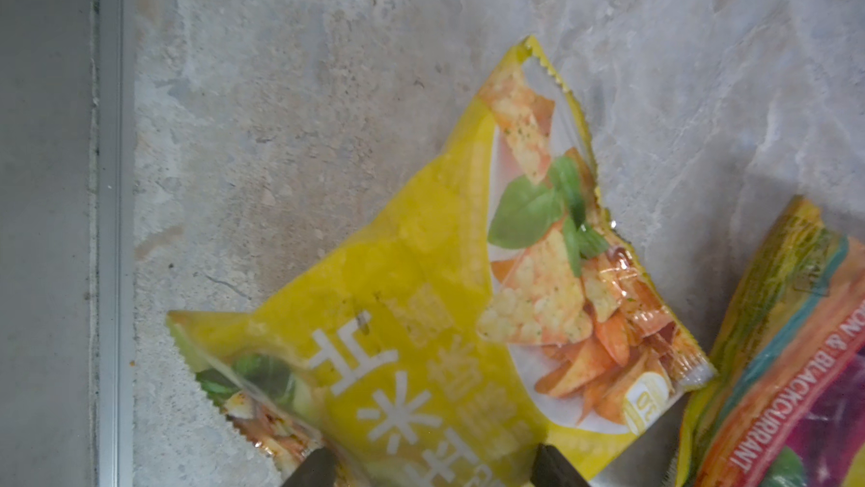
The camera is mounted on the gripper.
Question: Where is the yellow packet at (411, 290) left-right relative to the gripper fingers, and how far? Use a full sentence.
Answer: The left-right offset of the yellow packet at (411, 290) with respect to the end effector is 0.5 cm to the left.

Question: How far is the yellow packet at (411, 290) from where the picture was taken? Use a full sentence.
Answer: Looking through the camera, the yellow packet at (411, 290) is about 7.0 cm away.

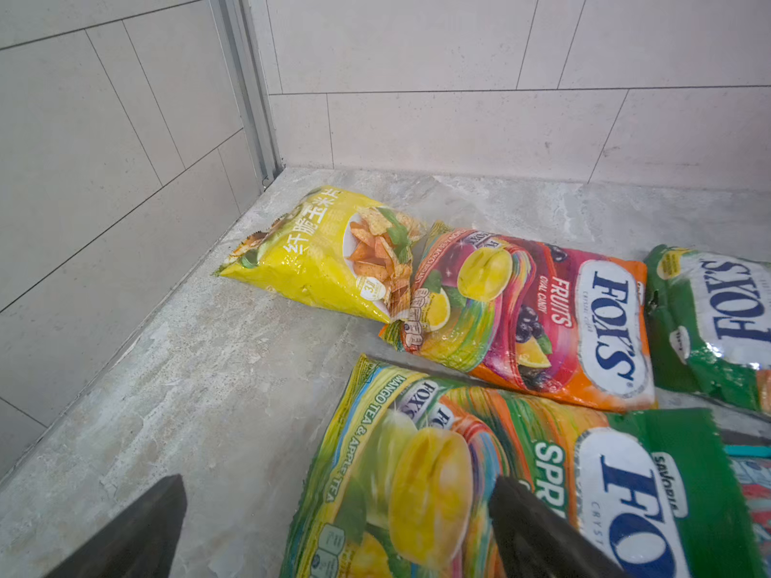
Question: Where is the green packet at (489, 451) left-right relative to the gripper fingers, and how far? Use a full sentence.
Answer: The left-right offset of the green packet at (489, 451) with respect to the end effector is 6.5 cm to the right.

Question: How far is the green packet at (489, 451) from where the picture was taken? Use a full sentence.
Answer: Looking through the camera, the green packet at (489, 451) is about 14.0 cm away.

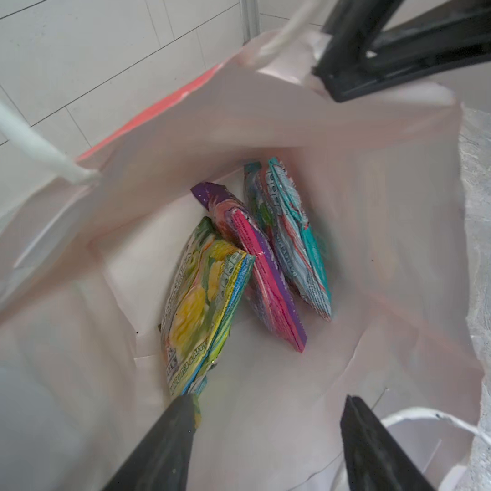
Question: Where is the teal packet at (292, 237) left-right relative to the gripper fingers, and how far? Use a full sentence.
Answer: The left-right offset of the teal packet at (292, 237) with respect to the end effector is 2.0 cm to the right.

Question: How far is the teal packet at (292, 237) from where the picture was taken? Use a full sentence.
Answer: Looking through the camera, the teal packet at (292, 237) is about 28.0 cm away.

